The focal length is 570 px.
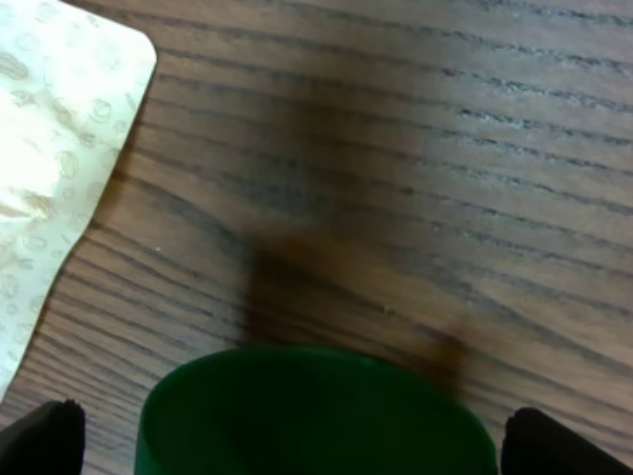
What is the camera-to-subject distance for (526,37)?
12.2cm

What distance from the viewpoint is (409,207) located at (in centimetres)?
13.1

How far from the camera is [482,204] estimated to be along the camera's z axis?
0.425 feet

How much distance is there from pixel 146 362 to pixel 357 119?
82 mm

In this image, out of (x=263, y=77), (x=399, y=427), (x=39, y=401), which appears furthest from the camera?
(x=39, y=401)

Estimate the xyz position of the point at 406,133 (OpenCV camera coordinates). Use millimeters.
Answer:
(20, -24, 128)

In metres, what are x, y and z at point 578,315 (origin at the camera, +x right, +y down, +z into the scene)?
(0.060, 0.018, 0.132)

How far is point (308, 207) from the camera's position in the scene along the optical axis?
0.13 m

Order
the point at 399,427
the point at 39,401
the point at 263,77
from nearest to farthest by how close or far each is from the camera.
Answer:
the point at 399,427, the point at 263,77, the point at 39,401

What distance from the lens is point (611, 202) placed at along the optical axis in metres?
0.13

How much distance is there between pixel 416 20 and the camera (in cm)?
12.4

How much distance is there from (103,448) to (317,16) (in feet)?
0.41

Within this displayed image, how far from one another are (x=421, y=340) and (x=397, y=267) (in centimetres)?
1.9

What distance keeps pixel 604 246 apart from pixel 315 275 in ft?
0.21

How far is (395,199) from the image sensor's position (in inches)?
5.17

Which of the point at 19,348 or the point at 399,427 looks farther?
the point at 19,348

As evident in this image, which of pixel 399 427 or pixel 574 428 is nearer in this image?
pixel 399 427

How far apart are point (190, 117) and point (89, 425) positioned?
0.288ft

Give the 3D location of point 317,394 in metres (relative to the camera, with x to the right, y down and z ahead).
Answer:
(0.000, 0.031, 0.113)

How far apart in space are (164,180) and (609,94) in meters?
0.10

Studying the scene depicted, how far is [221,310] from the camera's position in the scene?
0.463ft

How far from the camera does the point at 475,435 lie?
113 millimetres

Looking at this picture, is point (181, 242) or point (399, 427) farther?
point (181, 242)
